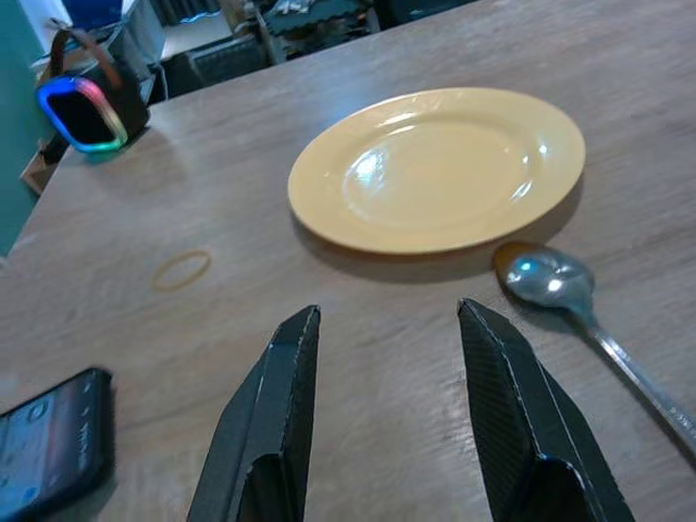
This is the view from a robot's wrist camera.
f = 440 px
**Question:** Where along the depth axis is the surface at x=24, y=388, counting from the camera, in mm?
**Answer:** 274 mm

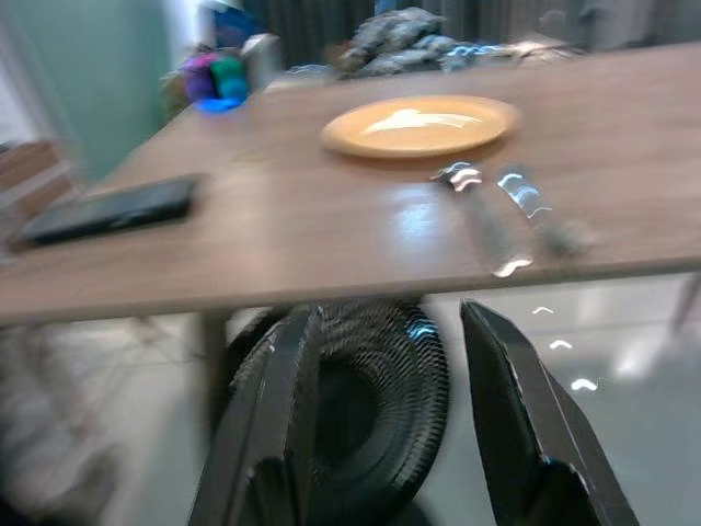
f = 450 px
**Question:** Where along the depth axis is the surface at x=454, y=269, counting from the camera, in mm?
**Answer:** 275 mm

